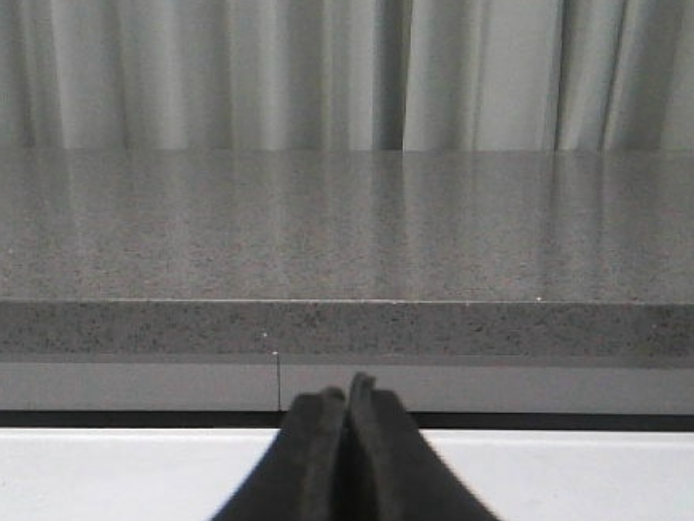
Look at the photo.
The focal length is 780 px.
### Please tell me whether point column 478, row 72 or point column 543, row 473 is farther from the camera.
point column 478, row 72

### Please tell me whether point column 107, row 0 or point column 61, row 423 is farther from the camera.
point column 107, row 0

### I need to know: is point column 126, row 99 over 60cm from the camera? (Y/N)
Y

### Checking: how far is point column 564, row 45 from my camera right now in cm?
approx. 109.0cm

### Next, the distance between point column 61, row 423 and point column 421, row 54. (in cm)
approx. 71.9cm

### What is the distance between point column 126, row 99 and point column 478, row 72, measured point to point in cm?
approx. 51.6cm

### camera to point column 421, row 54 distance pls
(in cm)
approx. 108.0cm

